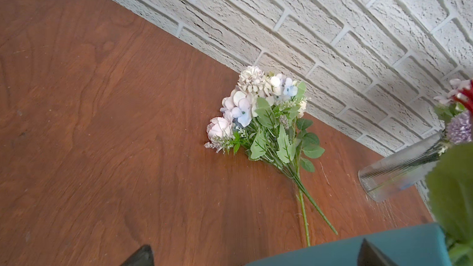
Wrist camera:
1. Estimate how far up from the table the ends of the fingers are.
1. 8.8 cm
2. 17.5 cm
2. 17.5 cm
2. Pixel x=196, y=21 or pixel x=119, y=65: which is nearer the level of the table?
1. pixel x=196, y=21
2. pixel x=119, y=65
2. pixel x=119, y=65
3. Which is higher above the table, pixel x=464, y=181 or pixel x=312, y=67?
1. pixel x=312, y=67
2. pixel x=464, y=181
2. pixel x=464, y=181
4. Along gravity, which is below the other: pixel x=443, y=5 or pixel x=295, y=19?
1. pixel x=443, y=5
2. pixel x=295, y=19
2. pixel x=295, y=19
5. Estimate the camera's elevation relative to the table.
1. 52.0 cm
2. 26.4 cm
2. 26.4 cm
